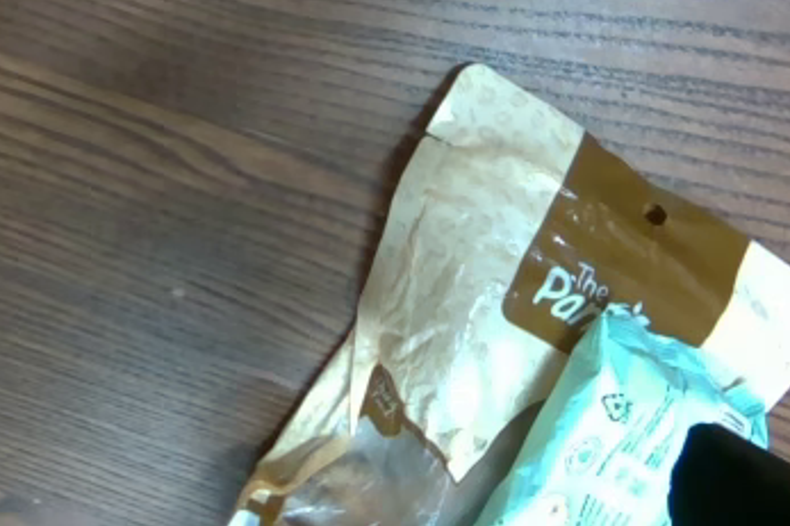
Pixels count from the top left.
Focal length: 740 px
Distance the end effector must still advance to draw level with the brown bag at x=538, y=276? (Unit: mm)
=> 116
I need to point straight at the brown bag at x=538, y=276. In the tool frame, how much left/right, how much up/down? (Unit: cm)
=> 6.8 right, then 4.6 down
